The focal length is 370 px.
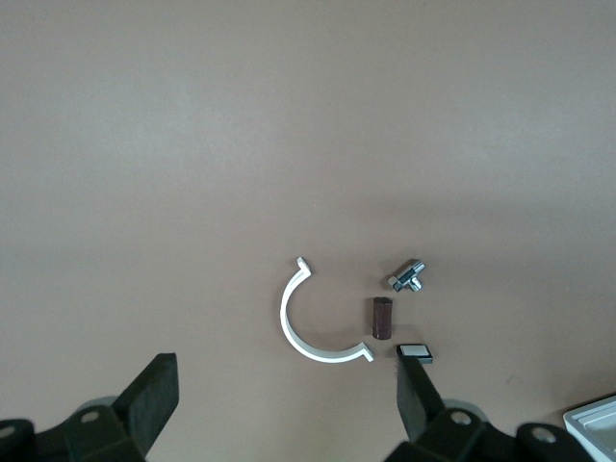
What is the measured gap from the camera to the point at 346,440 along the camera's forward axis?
0.641 metres

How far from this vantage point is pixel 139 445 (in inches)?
3.37

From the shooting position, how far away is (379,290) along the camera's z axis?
591 mm

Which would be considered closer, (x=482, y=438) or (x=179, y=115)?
(x=482, y=438)

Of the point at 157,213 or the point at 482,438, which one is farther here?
the point at 157,213

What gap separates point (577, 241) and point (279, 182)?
47.4 cm

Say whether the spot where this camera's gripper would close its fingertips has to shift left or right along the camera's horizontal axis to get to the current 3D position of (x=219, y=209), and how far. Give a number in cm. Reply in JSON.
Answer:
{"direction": "left", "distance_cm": 12.7}

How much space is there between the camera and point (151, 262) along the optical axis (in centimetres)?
57.7

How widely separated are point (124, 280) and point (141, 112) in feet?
0.845

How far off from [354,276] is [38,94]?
1.745 ft

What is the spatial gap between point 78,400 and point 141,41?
579mm

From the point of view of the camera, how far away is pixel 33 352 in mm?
603

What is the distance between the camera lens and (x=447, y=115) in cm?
54.1

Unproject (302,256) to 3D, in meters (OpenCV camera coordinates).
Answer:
(-0.013, 0.033, 0.578)

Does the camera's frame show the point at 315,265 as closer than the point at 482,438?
No

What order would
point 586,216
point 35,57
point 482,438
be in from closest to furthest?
point 482,438 < point 35,57 < point 586,216

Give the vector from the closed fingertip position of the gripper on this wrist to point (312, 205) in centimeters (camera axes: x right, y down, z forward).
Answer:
(1.2, -10.7, 39.9)

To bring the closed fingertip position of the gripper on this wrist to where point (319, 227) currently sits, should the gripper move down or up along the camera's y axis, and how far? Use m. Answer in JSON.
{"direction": "up", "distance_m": 0.074}

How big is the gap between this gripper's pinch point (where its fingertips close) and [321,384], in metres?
0.493

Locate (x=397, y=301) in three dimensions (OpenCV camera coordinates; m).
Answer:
(0.139, 0.106, 0.594)

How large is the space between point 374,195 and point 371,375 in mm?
298

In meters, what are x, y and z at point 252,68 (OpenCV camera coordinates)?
(-0.083, -0.235, 0.525)

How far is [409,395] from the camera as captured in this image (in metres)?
0.137

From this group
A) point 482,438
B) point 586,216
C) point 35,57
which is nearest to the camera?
point 482,438

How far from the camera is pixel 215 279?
22.97 inches

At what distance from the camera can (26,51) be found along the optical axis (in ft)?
1.696

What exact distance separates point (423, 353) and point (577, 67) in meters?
0.478
